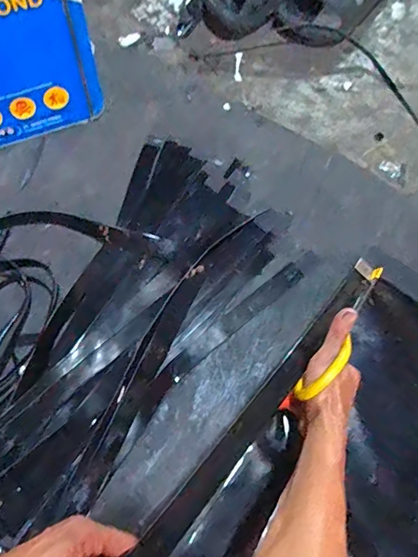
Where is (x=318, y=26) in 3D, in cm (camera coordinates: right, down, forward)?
(18.5, -42.8, 82.8)

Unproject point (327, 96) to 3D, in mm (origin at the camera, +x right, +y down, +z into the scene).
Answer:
(192, -296, 787)

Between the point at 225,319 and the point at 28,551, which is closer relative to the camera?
the point at 28,551

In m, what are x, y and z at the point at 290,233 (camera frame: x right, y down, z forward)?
(0.114, -0.062, 0.658)

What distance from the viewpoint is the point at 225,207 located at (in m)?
0.658

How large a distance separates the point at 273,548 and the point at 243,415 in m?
0.214

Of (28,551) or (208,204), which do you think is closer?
(28,551)

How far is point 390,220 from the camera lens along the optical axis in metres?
0.671

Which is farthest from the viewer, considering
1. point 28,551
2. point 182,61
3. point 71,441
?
point 182,61

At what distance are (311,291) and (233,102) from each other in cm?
33.6

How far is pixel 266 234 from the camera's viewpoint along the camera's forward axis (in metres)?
0.653

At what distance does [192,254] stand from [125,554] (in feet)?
1.256

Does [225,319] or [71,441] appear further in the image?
[225,319]

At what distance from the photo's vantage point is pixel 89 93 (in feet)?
2.246

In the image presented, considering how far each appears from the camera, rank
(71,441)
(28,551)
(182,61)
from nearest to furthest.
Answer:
1. (28,551)
2. (71,441)
3. (182,61)

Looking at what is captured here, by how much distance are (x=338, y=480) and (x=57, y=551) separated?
9.90 inches

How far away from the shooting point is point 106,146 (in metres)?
0.686

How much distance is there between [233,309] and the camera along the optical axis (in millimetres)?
621

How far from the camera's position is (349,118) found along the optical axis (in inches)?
30.58

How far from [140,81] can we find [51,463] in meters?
0.589

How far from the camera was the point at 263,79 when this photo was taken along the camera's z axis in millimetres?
787

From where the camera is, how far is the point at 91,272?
605 millimetres

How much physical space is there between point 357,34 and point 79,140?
1.705ft
